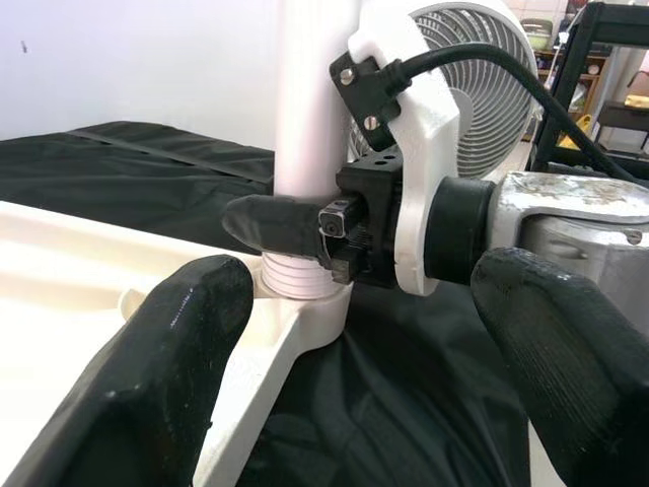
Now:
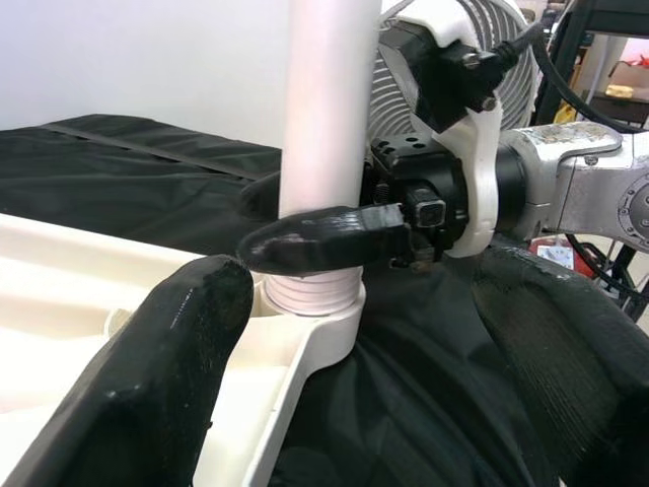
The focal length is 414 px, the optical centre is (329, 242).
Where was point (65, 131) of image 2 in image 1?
[90, 136]
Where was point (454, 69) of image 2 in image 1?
moved
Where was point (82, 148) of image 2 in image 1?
[105, 152]
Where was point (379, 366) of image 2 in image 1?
[366, 350]
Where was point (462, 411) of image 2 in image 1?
[439, 391]
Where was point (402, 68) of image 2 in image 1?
moved
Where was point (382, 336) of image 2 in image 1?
[371, 324]
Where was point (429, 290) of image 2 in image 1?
hidden
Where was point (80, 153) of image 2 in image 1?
[103, 156]
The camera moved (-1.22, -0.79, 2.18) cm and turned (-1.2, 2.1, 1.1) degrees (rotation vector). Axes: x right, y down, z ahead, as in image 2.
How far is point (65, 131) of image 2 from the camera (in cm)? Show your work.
Match in image 1: (90, 136)
Lens distortion: small
With the camera's turn undone = (90, 136) rotated by (1.2, -2.1, -1.1) degrees = (66, 129)
Parallax in y = 129 - 131 = -2 px, too small to triangulate
Estimated depth ≈ 49.8 cm
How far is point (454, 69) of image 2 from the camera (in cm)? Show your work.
Match in image 1: it moved, so can't triangulate
Estimated depth ≈ 15.5 cm
